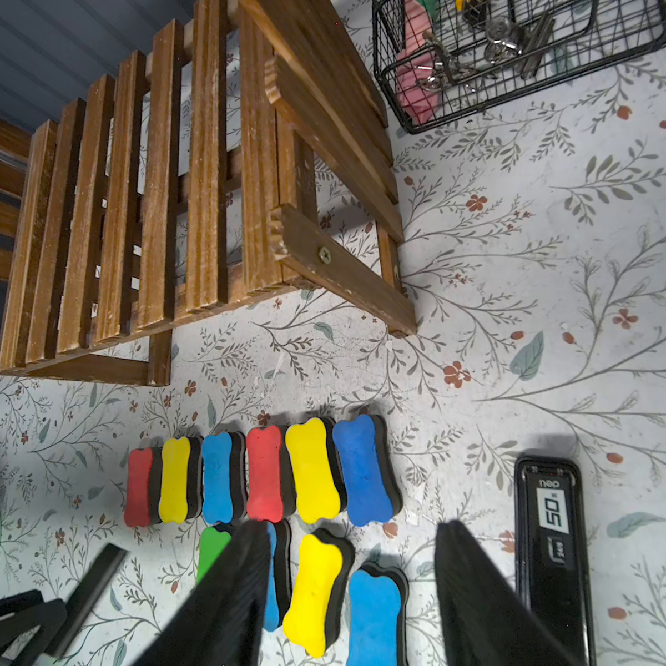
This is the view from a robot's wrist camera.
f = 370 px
With respect to the fingers, the yellow eraser at column 311, row 452 is located on the left.
The approach depth from the fingertips to the yellow eraser at column 311, row 452 is about 164 mm.
The along-axis distance from the fingertips to the blue eraser at column 358, row 435 works out to 155 mm.
Measured at the fingertips, my distance to the red eraser at column 270, row 505 is 239 mm.
